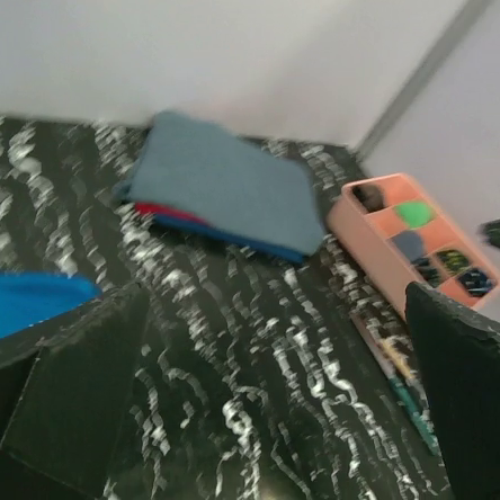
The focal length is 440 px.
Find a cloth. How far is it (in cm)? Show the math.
Location: (195, 168)
Edges: (142, 152), (317, 211)
Apparent size = sqrt((317 - 142)**2 + (211 - 152)**2) = 185 px
True size ~ 30.4 cm
Depth = focal length * true size / apparent size = 440 * 30.4 / 185 = 72.3 cm
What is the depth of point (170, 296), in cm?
57.4
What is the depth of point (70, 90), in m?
0.66
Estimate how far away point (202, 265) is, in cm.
63.4
